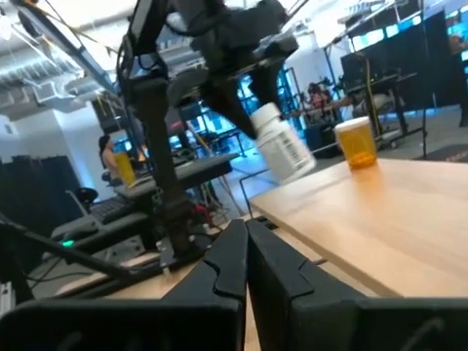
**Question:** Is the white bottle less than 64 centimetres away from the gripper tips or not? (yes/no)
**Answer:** Yes.

